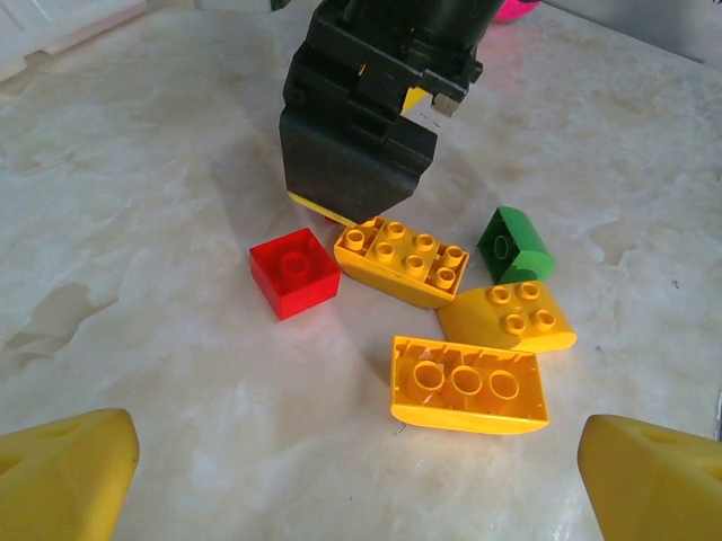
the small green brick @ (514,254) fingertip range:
161 mm
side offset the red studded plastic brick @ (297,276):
27 mm left
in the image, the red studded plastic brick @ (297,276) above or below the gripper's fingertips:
above
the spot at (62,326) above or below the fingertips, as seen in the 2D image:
above
